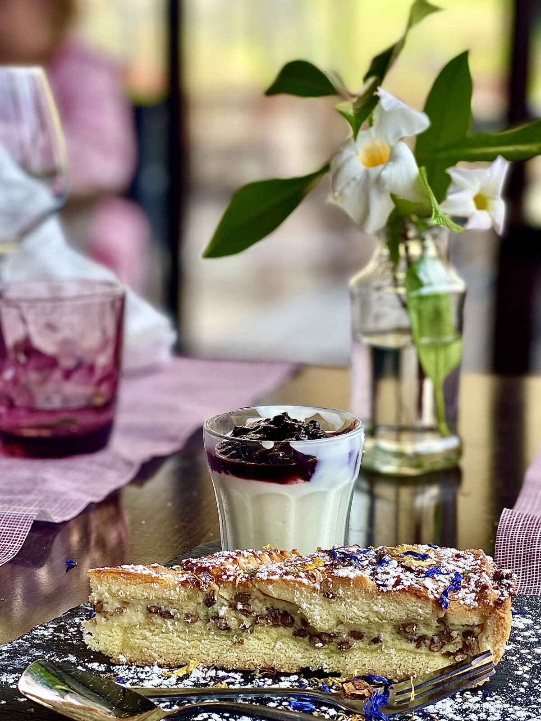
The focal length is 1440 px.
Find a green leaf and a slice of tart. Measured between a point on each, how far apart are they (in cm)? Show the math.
Green leaf: at (433, 326), depth: about 66.0 cm
Slice of tart: at (306, 611), depth: about 50.0 cm
Difference in the image plane: about 12.0 cm
Depth difference = 66.0 - 50.0 = 16.0 cm
Distance = sqrt(difference in the image plane^2 + depth difference^2) = sqrt(12.0^2 + 16.0^2) = 20.0 cm
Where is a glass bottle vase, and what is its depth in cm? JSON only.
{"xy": [400, 366], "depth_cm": 67.0}
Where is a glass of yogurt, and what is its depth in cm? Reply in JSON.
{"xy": [284, 475], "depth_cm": 54.6}
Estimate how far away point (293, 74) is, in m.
0.66
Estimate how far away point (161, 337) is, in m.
0.90
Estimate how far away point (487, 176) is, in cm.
63.4
